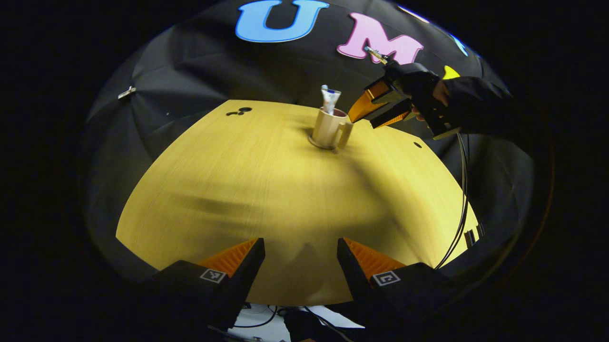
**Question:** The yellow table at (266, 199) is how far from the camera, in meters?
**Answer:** Estimated at 0.264 meters.

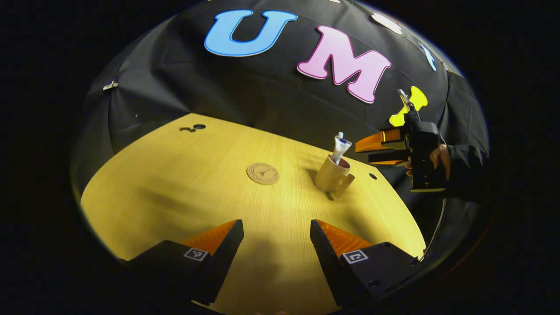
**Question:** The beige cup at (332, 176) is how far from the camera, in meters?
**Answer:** Estimated at 0.357 meters.

